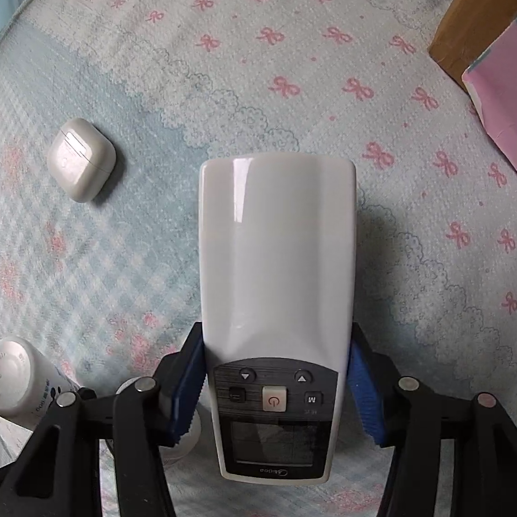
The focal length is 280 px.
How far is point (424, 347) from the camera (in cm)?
13.6
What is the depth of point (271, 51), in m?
0.13
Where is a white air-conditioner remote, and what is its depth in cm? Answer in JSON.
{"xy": [277, 215], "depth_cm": 9.2}
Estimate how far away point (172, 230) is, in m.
0.15
